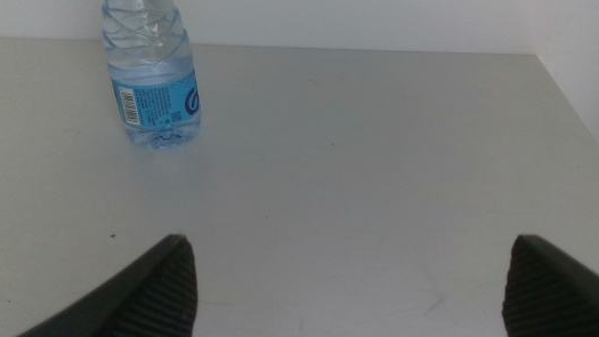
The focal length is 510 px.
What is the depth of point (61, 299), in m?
0.29
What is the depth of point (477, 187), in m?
0.39
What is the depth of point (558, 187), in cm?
39.0
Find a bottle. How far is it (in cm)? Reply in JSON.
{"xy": [145, 33], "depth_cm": 38.9}
